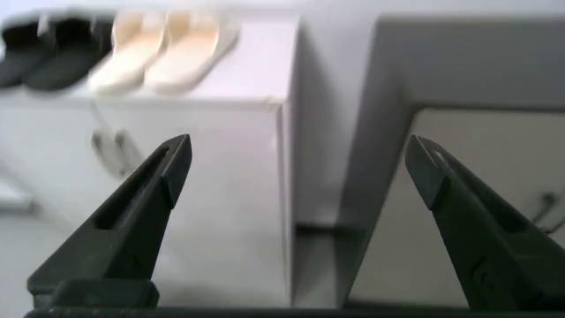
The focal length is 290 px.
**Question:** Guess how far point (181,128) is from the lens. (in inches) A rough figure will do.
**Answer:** 15 in.

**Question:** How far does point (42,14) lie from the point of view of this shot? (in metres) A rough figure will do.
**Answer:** 0.50 m.

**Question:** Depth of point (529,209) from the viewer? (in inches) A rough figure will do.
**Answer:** 17 in.

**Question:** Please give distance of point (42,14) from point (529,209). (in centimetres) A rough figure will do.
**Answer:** 86 cm.

